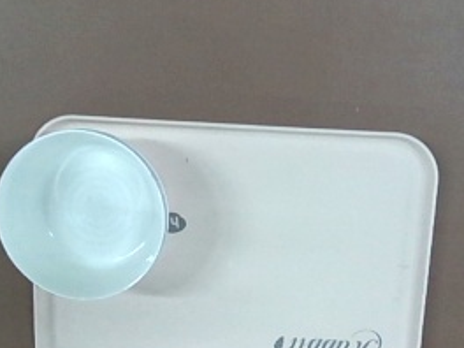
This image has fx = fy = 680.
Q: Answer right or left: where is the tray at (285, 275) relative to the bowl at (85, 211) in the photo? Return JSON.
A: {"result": "right"}
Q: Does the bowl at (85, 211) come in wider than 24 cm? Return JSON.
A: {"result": false}
